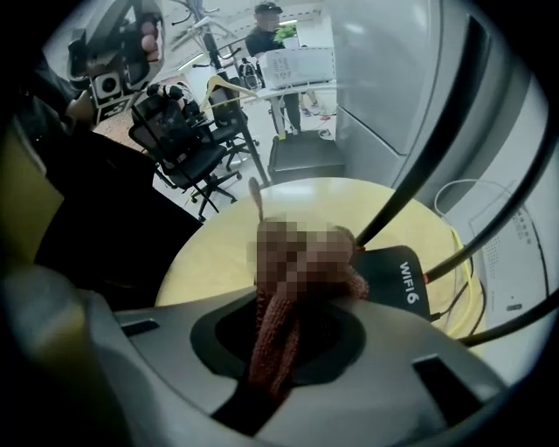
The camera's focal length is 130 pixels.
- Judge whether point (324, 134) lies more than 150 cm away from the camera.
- no
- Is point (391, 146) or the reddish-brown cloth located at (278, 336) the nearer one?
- It looks like the reddish-brown cloth located at (278, 336) is nearer.
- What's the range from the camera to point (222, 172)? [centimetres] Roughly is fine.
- It's about 146 cm away.
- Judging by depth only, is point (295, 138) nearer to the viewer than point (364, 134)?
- no
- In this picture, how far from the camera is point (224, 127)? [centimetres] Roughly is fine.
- I'd say 125 cm.
